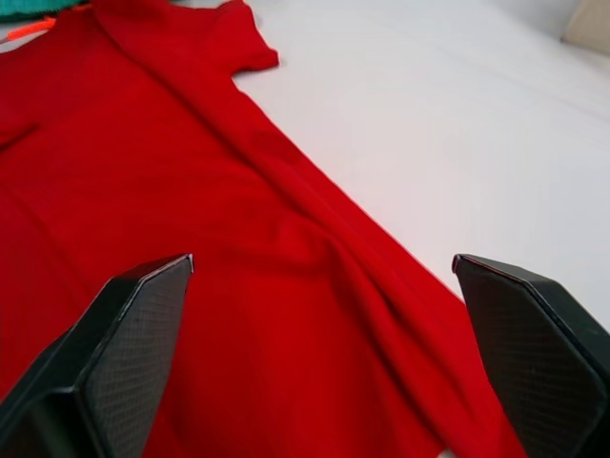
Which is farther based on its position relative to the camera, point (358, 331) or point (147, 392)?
point (358, 331)

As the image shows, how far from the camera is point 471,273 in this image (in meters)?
0.094

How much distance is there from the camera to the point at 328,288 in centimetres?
18.9

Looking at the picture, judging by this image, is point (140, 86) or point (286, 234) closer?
point (286, 234)

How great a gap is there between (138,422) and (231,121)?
0.221 metres

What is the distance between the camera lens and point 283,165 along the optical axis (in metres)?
0.234

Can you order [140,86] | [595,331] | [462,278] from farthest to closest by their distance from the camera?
[140,86] → [462,278] → [595,331]

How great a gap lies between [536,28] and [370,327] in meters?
0.321

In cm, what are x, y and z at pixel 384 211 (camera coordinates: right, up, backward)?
(4.6, 0.9, -21.6)

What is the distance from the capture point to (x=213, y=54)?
30.8cm

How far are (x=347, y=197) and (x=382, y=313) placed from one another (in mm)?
77

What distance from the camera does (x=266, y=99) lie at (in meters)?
0.284

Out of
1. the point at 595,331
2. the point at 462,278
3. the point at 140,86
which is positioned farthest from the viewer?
the point at 140,86

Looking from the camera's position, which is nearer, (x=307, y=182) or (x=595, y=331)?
(x=595, y=331)

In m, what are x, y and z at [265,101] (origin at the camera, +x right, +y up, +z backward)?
(-0.030, 0.095, -0.283)

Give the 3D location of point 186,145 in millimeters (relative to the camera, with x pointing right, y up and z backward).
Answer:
(-80, 55, -252)

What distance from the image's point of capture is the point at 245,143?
0.246 metres

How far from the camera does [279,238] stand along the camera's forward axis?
20.3 cm

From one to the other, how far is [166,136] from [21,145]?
0.101 metres

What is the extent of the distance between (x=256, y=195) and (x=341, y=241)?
61mm

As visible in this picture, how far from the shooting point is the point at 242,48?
316mm

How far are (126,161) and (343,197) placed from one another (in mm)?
144

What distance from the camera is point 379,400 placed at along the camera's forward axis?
156mm
